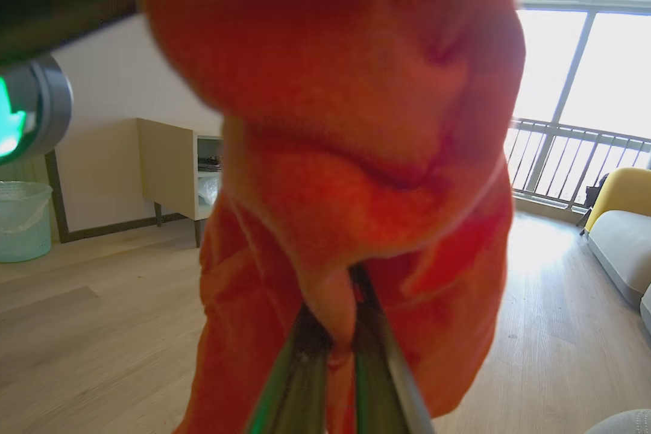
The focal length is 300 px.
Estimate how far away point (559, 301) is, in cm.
134.1
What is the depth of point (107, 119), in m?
1.197
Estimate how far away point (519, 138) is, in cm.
310.9
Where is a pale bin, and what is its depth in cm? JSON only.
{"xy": [5, 220], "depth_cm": 95.3}
